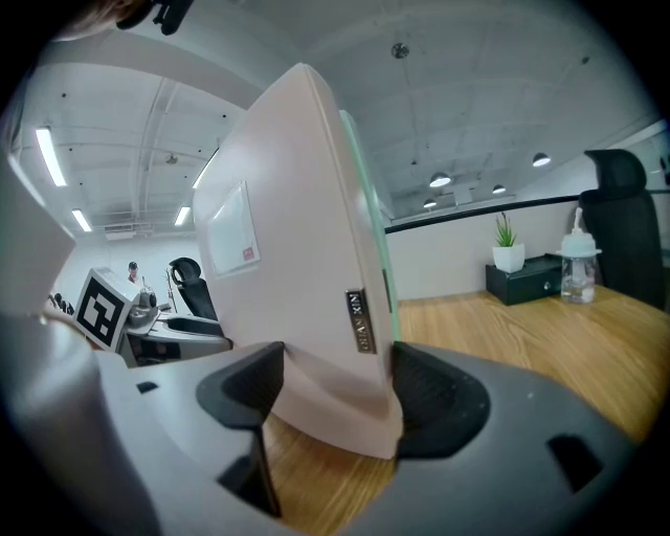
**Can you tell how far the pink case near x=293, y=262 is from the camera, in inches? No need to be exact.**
3

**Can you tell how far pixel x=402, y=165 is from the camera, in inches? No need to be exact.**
150

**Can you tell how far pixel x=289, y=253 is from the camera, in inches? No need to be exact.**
3

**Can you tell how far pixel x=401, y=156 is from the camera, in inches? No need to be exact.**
134

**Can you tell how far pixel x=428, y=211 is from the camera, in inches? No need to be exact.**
200

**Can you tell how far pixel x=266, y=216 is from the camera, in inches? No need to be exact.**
3

